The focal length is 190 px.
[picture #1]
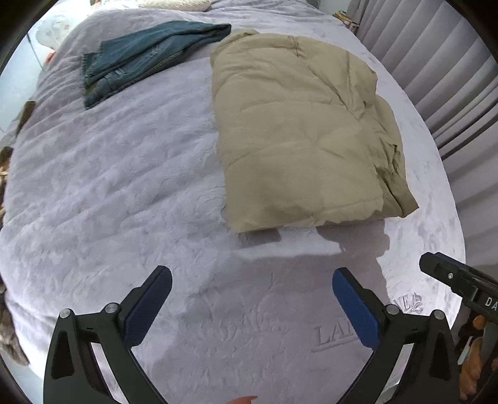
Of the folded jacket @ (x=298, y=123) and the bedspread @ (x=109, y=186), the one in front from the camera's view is the folded jacket.
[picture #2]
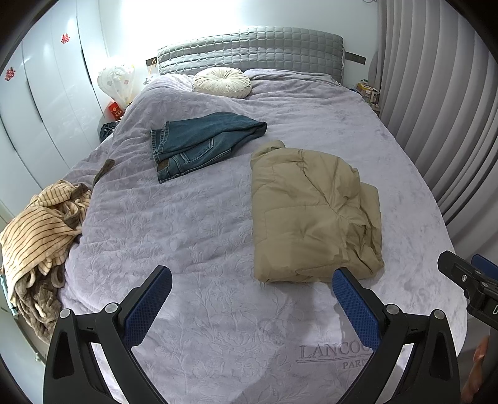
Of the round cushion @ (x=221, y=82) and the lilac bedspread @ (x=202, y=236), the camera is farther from the round cushion.
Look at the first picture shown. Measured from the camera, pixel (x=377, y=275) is 25 centimeters away.
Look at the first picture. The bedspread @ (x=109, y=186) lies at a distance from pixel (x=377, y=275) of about 45 centimeters.
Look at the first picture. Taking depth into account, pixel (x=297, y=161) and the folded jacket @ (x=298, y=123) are 5 centimeters apart.
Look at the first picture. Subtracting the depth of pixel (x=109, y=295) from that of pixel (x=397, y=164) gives 4 centimeters.
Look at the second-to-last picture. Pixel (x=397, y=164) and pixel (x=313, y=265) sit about 21 centimeters from each other.
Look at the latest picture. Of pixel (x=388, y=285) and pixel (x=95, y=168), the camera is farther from pixel (x=95, y=168).
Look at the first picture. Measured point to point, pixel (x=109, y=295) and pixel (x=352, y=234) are 36 centimeters apart.
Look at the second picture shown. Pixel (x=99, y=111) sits 137 centimeters from the camera.
